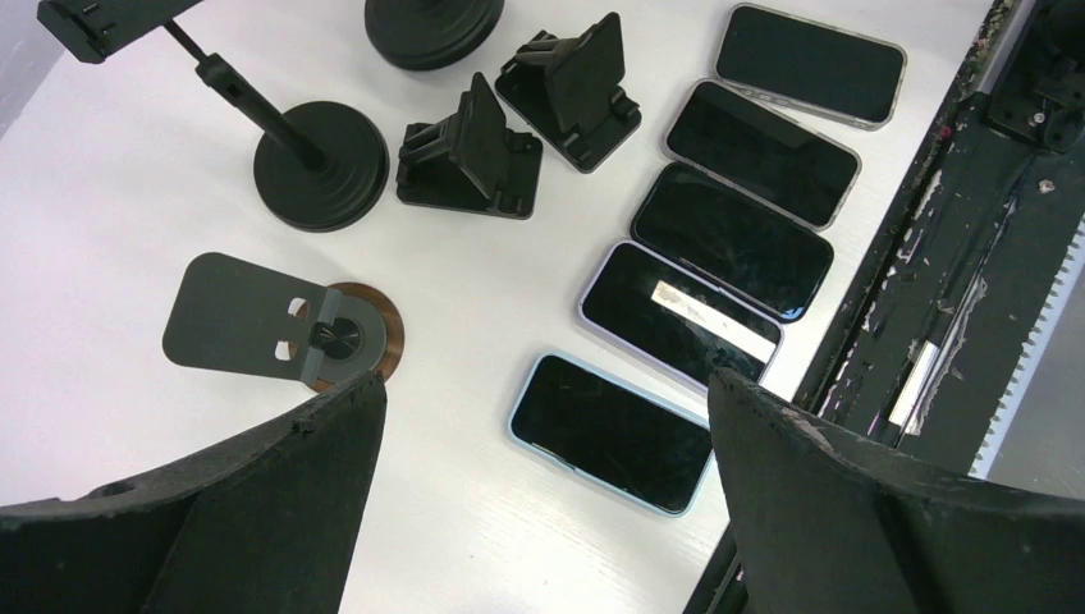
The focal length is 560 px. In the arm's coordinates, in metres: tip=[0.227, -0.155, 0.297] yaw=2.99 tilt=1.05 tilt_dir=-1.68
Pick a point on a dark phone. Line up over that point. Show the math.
Dark phone: pixel (703, 224)
Going straight down, the gripper lands at: (578, 392)
Gap right in the picture ≈ 0.101 m
Gap up in the picture ≈ 0.131 m
Picture right, in the arm's axes = (cos(yaw), sin(yaw)) = (cos(2.99), sin(2.99)) = (-0.989, 0.151)
Picture up, in the arm's axes = (-sin(yaw), cos(yaw)) = (-0.151, -0.989)
Move = gap right × picture right + gap up × picture up = 0.101 × (-0.989, 0.151) + 0.131 × (-0.151, -0.989) = (-0.120, -0.114) m
New position = tip + move = (0.227, -0.155) + (-0.120, -0.114) = (0.107, -0.269) m
Length of the move = √((-0.120)² + (-0.114)²) = 0.166 m
Lined up to begin with (within 0.02 m)? 0.166 ≥ 0.02, so no
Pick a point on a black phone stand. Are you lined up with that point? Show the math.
Black phone stand: pixel (559, 79)
Going straight down, the gripper lands at: (578, 392)
Gap right in the picture ≈ -0.005 m
Gap up in the picture ≈ 0.208 m
Picture right, in the arm's axes = (cos(yaw), sin(yaw)) = (cos(2.99), sin(2.99)) = (-0.989, 0.151)
Picture up, in the arm's axes = (-sin(yaw), cos(yaw)) = (-0.151, -0.989)
Move = gap right × picture right + gap up × picture up = -0.005 × (-0.989, 0.151) + 0.208 × (-0.151, -0.989) = (-0.026, -0.206) m
New position = tip + move = (0.227, -0.155) + (-0.026, -0.206) = (0.201, -0.361) m
Length of the move = √((-0.026)² + (-0.206)²) = 0.208 m
Lined up (within 0.02 m)? 0.208 ≥ 0.02, so no
